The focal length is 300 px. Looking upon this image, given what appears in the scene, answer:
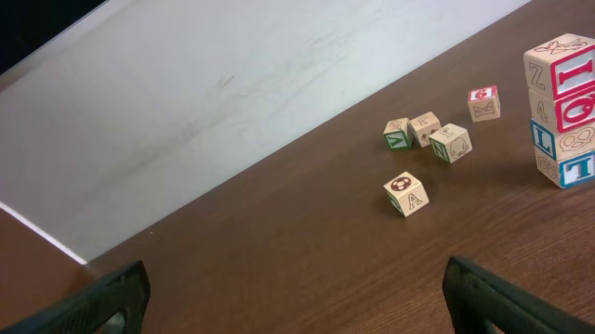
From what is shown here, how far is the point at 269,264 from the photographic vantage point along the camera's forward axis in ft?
1.219

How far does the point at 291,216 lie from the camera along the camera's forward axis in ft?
1.401

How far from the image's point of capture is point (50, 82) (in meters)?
0.534

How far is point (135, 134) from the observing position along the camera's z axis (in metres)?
0.591

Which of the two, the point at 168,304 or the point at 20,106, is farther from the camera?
the point at 20,106

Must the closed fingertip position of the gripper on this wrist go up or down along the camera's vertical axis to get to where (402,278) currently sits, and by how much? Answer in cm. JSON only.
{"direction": "down", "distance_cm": 6.5}

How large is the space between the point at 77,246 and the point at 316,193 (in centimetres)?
60.4

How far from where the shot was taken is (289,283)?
331 mm

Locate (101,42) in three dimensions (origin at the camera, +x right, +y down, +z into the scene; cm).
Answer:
(-34.0, -21.8, 51.6)

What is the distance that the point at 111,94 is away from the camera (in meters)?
0.553

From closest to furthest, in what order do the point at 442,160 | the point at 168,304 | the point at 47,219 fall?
the point at 442,160
the point at 168,304
the point at 47,219

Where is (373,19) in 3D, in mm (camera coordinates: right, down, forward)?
(138, -275, 555)

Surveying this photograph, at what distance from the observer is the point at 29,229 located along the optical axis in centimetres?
64.9

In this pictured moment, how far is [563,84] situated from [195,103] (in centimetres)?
53.7

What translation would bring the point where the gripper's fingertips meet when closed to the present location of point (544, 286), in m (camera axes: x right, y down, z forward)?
(0.172, 0.049, 0.113)

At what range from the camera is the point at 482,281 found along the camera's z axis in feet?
0.256

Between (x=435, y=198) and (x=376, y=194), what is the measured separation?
0.072 m

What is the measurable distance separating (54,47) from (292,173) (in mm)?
462

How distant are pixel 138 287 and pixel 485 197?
30.3 cm

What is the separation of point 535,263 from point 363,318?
0.452 feet

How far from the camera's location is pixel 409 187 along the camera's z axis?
30.7 cm

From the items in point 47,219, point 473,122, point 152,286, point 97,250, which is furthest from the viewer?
point 97,250

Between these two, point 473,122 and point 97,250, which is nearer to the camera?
point 473,122

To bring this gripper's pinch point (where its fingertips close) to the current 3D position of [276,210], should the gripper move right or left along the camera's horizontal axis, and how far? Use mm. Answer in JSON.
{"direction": "left", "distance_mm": 32}

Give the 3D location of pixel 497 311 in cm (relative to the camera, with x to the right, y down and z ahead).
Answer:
(4.7, 3.4, 7.0)

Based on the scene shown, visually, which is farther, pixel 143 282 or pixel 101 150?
pixel 101 150

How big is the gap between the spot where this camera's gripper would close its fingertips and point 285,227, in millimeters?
323
